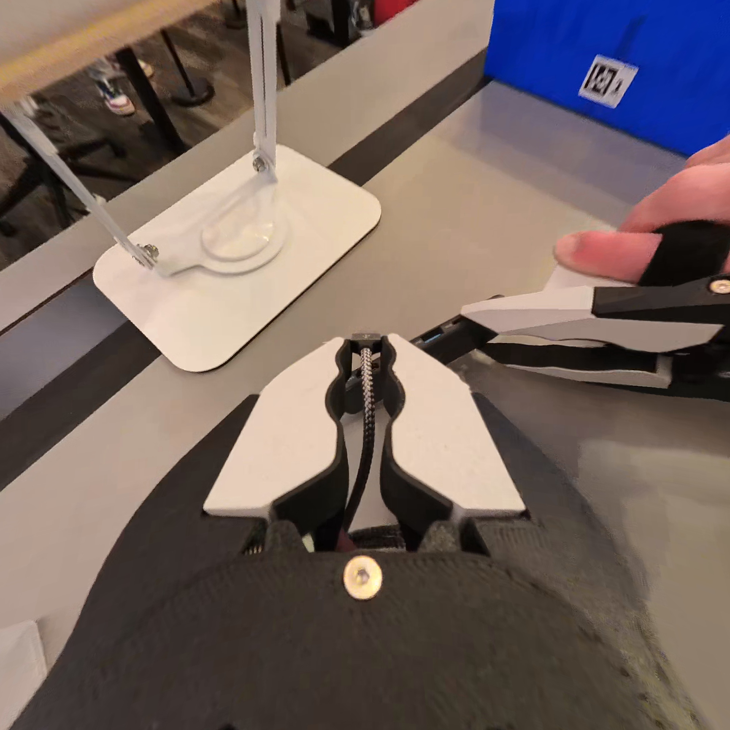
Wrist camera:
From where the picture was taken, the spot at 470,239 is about 269 mm away.
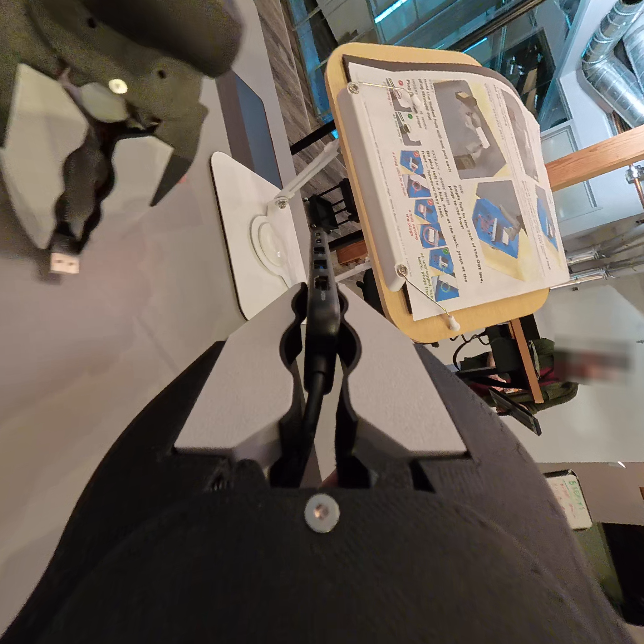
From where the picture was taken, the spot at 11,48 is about 123 mm away.
